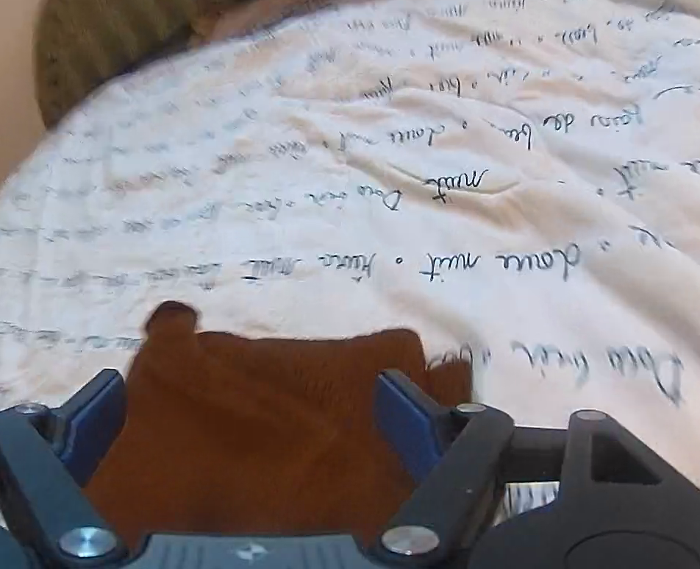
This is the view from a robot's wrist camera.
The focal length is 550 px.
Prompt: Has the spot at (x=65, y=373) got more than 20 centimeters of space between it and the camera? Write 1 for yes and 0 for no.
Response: 1

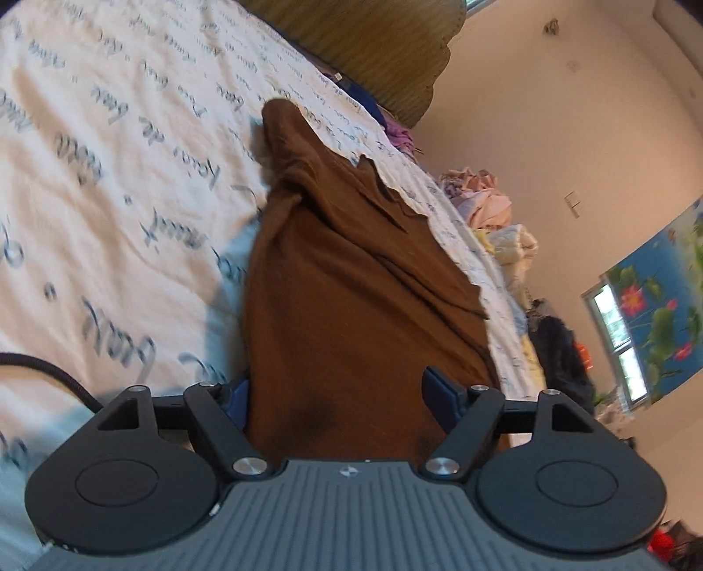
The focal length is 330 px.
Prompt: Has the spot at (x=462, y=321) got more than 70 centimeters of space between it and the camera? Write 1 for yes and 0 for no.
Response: 0

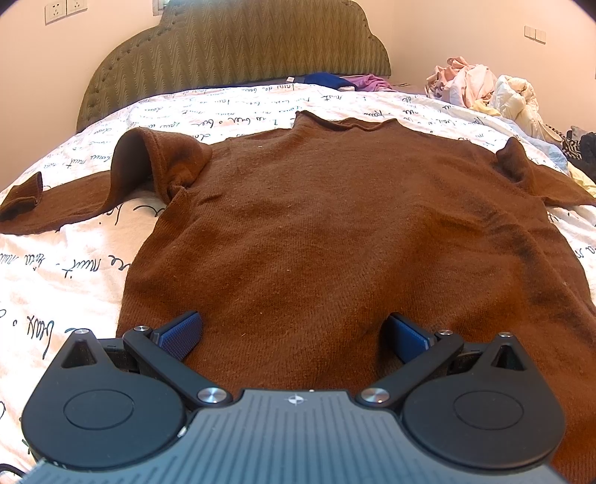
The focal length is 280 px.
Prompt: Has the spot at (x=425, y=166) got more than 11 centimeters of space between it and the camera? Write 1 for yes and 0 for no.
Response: 1

